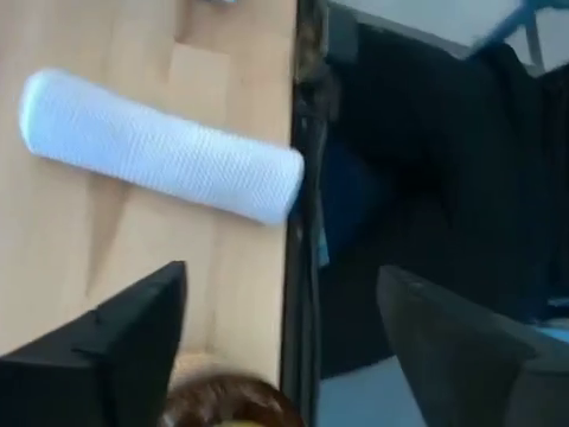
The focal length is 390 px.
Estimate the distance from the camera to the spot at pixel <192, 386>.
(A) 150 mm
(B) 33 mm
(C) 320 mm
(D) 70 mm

A

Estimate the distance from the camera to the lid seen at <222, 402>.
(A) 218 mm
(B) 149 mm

B

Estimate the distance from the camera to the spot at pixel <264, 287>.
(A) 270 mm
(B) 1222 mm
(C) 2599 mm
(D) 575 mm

A

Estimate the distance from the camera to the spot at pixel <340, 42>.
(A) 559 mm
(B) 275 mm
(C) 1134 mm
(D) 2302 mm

B

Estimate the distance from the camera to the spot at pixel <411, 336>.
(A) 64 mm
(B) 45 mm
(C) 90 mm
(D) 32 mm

C

